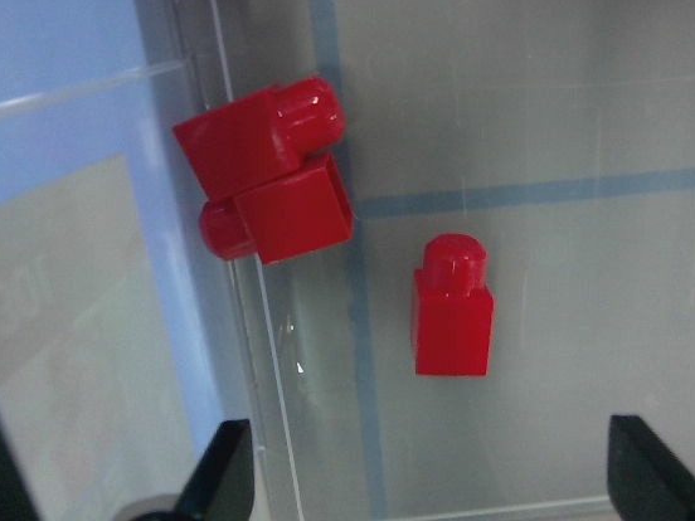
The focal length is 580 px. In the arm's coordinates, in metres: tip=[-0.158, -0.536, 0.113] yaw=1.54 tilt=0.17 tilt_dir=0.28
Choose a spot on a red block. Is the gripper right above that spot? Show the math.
Red block: at (451, 312)
Going straight down, the gripper lands at: (395, 277)
Gap right in the image ≈ 0.020 m
Gap up in the image ≈ -0.001 m
Image right, in the arm's axes = (cos(yaw), sin(yaw)) = (cos(1.54), sin(1.54)) = (0.031, 1.000)
Image up, in the arm's axes = (-sin(yaw), cos(yaw)) = (-1.000, 0.031)
Move = gap right * image right + gap up * image up = 0.020 * (0.031, 1.000) + (-0.001) * (-1.000, 0.031) = (0.002, 0.020) m
New position = tip + move = (-0.158, -0.536) + (0.002, 0.020) = (-0.156, -0.516) m
Length of the move = sqrt(0.002^2 + 0.020^2) = 0.02010 m
Lined up (within 0.02 m)? 0.02010 >= 0.02, so no
